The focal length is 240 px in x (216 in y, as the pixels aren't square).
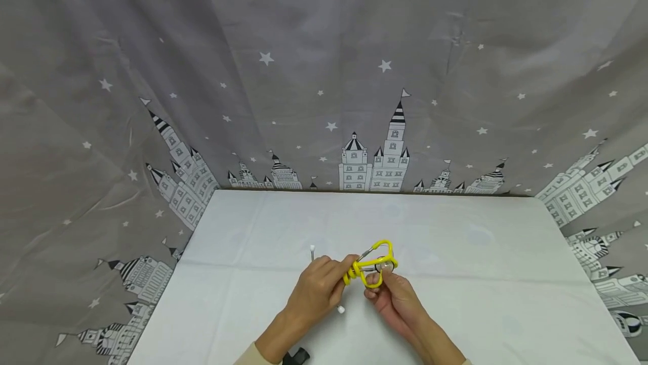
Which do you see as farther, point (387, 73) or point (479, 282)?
point (479, 282)

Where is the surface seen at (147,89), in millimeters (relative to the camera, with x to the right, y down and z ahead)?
(-382, -212, 499)

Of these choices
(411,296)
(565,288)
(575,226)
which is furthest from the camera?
(575,226)

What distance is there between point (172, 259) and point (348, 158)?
52.8 cm

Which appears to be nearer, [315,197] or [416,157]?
[416,157]

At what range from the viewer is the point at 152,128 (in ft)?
1.701

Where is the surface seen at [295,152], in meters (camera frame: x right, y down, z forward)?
(-0.101, -0.087, 0.627)

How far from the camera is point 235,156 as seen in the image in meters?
0.686

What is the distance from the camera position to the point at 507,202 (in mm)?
736

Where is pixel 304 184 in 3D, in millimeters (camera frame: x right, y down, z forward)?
(-92, 5, 751)

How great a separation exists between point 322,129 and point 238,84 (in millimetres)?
203

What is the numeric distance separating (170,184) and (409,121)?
0.595 metres

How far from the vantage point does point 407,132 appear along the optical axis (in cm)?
58.7

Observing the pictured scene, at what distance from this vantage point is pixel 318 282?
41.2 cm

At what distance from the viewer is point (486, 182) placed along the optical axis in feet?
2.225

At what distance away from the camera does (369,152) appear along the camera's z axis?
0.636 meters

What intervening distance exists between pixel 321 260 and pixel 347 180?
1.073ft

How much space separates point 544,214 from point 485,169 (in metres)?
0.253

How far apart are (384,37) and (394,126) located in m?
0.207

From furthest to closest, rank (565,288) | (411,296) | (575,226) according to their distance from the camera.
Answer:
(575,226), (565,288), (411,296)

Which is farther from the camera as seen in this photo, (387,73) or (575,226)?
(575,226)

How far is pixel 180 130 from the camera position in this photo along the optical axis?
0.596 meters

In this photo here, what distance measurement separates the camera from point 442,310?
524mm
